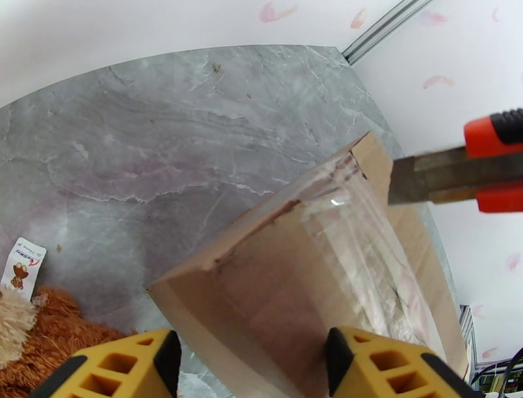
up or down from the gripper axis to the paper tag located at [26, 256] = down
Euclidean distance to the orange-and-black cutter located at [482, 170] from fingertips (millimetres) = 94
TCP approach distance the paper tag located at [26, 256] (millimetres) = 64
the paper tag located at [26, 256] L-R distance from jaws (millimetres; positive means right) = -188
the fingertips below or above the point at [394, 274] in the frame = below
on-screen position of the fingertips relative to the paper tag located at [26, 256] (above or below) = below
